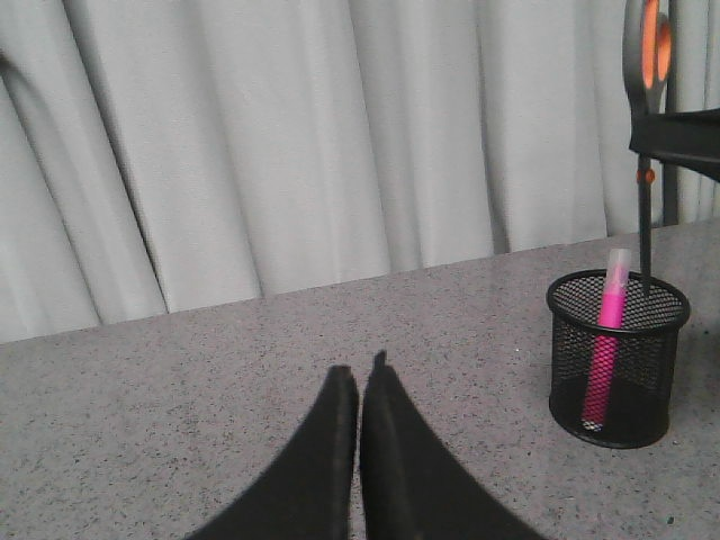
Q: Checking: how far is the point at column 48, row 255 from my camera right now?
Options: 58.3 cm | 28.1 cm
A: 58.3 cm
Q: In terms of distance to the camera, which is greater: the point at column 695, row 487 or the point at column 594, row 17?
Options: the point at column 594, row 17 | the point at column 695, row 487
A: the point at column 594, row 17
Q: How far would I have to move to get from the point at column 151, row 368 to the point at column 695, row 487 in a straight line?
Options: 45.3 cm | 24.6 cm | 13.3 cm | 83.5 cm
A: 45.3 cm
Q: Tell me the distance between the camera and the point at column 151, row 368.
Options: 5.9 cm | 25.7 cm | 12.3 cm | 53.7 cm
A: 53.7 cm
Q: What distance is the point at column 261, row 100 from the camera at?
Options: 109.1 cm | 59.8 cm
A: 59.8 cm
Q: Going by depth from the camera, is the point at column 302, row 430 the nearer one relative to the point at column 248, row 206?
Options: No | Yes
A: Yes
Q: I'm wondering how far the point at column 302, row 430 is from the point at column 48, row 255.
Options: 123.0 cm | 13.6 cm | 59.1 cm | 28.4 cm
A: 59.1 cm
